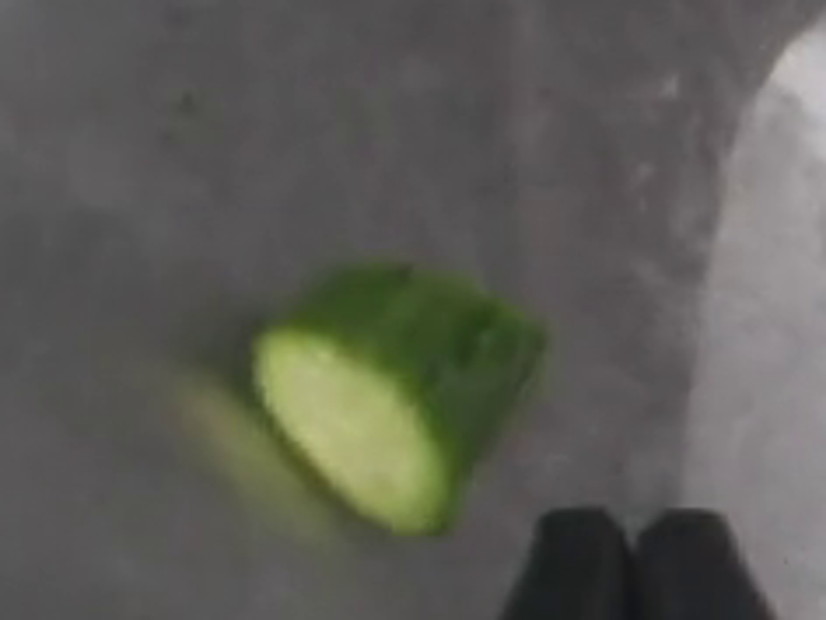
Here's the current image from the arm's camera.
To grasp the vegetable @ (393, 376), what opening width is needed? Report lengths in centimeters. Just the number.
2.2
